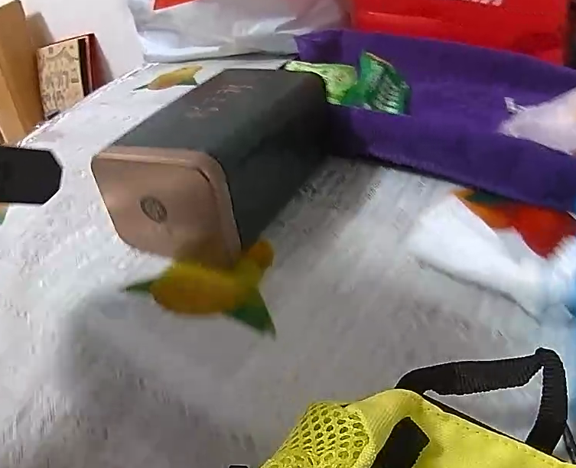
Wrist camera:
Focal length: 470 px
**Question:** Find the depth of the spot at (287, 344).
**Answer:** About 19.2 centimetres

**Question:** If I'm looking through this camera, how far away is the spot at (364, 337)?
**Answer:** About 19.1 centimetres

**Question:** Let me know the depth of the spot at (56, 177).
**Answer:** About 14.5 centimetres

**Question:** Work out how far the spot at (521, 184) is from the spot at (480, 187).
**Answer:** About 2.5 centimetres

**Question:** When you look at this picture and think about how far things are from the camera, which would you say is nearer, the spot at (196, 410) or the spot at (480, 187)?
**Answer:** The spot at (196, 410)

